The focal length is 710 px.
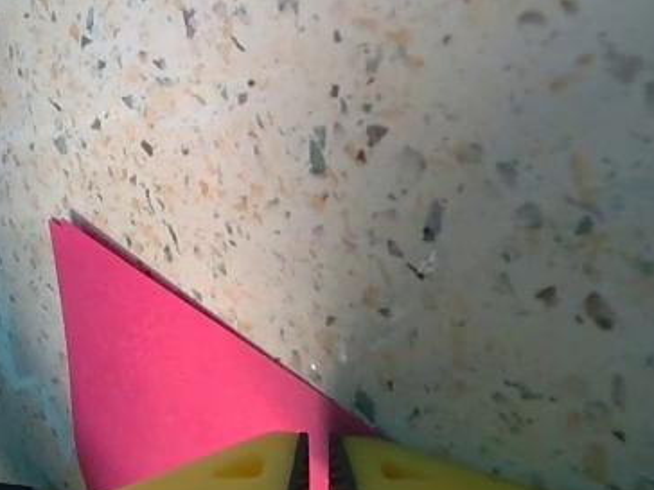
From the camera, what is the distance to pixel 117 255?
0.120m

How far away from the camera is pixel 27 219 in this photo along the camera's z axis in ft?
0.469

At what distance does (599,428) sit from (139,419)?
9.3cm

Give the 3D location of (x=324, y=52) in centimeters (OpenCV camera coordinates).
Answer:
(0.0, -2.1, 7.4)

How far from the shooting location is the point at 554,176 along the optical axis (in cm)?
6.1

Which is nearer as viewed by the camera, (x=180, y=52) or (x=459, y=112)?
(x=459, y=112)

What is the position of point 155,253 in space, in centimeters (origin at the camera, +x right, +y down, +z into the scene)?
(-2.7, 0.1, 11.2)

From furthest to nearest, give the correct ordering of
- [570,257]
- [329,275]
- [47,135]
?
[47,135]
[329,275]
[570,257]

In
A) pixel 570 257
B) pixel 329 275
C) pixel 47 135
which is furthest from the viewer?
pixel 47 135

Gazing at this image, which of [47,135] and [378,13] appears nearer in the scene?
[378,13]

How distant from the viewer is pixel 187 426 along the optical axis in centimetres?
12.3

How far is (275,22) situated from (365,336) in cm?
3.8

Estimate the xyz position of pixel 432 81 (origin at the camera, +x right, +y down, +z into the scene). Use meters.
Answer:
(0.010, -0.016, 0.066)

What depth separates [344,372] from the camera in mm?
90

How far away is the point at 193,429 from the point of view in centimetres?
12.2

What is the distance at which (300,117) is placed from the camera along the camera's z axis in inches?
3.14

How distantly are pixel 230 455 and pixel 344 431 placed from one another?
1.7 cm

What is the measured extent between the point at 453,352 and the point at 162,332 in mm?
58

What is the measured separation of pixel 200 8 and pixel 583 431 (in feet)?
0.210

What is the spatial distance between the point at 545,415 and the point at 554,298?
0.013m

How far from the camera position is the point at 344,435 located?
92 millimetres

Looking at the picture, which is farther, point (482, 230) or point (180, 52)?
point (180, 52)

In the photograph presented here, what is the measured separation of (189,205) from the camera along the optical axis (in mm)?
101
